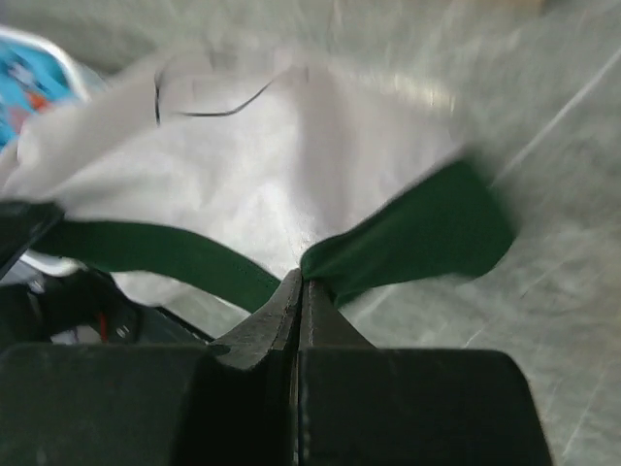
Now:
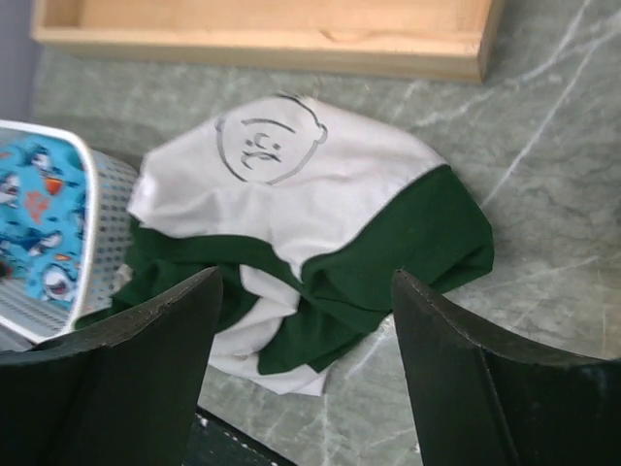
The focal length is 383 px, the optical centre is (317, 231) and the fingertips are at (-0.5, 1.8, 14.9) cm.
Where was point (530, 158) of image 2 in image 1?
[585, 102]
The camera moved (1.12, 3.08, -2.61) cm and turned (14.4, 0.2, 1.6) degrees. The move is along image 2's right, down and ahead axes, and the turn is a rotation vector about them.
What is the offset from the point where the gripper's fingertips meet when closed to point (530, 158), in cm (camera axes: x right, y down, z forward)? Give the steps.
Same point in image 1: (585, 102)
Lens distortion: small
Corrected for the turn = (585, 102) rotated by (-14.4, -0.2, -1.6) degrees = (567, 196)
Parallax in y = 196 − 158 = 38 px
Pixels from centre = 196 − 231 = -35 px
Depth = (focal length × move down − pixels from centre × move ahead) ÷ parallax = (383 × 3.08 − (-35) × (-2.61)) ÷ 38 = (1179.64 − 91.35) ÷ 38 = 1088.29 ÷ 38 = 28.6 cm
Right of the camera = (x − centre x) × depth ÷ focal length = (530 − 317) × 28.6 ÷ 383 = 15.9 cm
Down from the camera = (y − centre y) × depth ÷ focal length = (158 − 231) × 28.6 ÷ 383 = -5.5 cm
From the fingertips = (right, down, depth) − fingertips = (15.9, -5.5, 28.6) − (-0.5, 1.8, 14.9) = (16.4, -7.3, 13.7) cm
Would closing now pinch that exact spot? no
